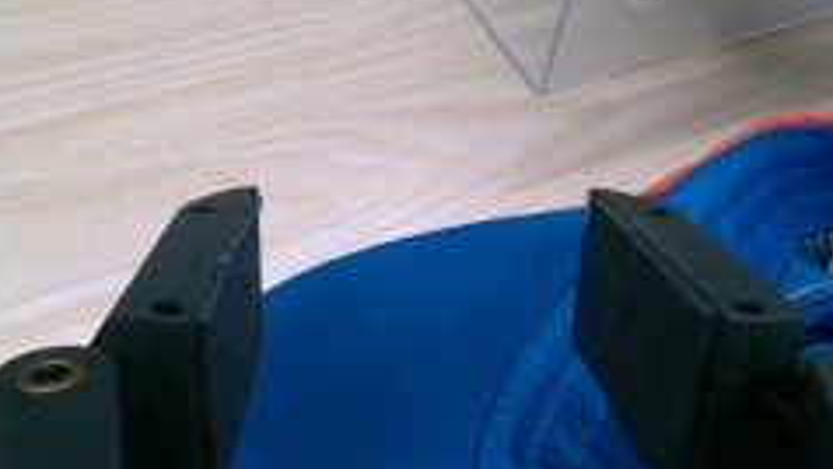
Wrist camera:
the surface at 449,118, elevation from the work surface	0mm.
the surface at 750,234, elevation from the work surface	37mm.
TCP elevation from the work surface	79mm.
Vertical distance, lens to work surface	164mm.
